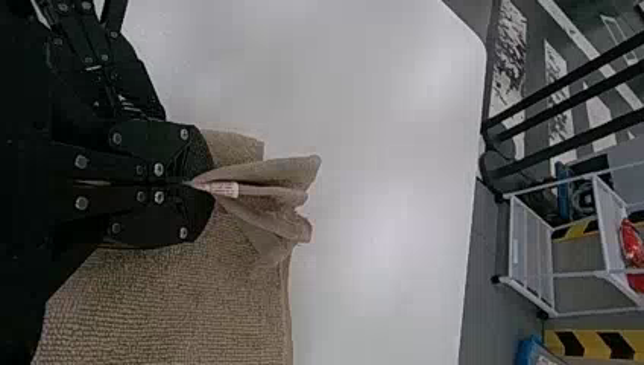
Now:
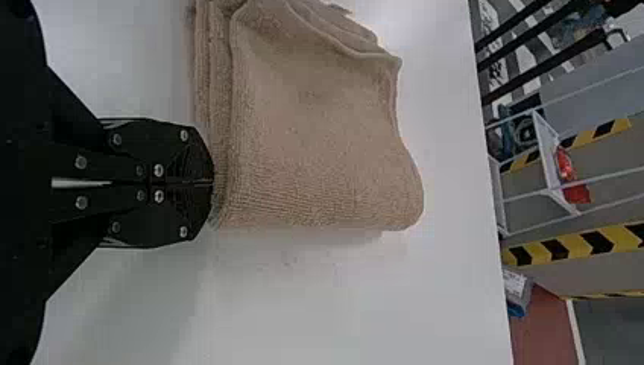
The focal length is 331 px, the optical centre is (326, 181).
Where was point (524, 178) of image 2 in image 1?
[580, 251]
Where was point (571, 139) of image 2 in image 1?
[641, 213]
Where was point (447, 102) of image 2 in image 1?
[420, 185]
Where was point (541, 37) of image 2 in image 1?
[619, 89]
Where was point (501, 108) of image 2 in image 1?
[560, 167]
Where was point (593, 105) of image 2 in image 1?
out of view
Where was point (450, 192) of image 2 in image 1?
[391, 310]
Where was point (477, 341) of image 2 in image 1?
out of view
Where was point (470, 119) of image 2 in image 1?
[452, 207]
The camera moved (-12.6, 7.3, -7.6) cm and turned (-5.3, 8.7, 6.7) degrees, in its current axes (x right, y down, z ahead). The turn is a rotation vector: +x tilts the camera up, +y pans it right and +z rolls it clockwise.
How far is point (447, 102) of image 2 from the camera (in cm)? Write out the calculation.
In image 1: (420, 185)
Lens distortion: small
With the camera's turn undone = (420, 185) rotated by (5.3, -8.7, -6.7) degrees = (366, 147)
Parallax in x = 366 - 447 = -81 px
Pixels from centre = 366 - 326 = 40 px
Depth = (focal length * move right - pixels from centre * move ahead) / parallax = (331 * (-12.6) - 40 * (-7.6)) / (-81) = (-4170.6 - (-304)) / (-81) = -3866.6 / (-81) = 47.7 cm
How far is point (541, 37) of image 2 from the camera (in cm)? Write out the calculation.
In image 1: (619, 89)
Lens distortion: small
With the camera's turn undone = (619, 89) rotated by (5.3, -8.7, -6.7) degrees = (534, 39)
Parallax in x = 534 - 541 = -7 px, too small to triangulate
Depth by eye ≈ 498.2 cm
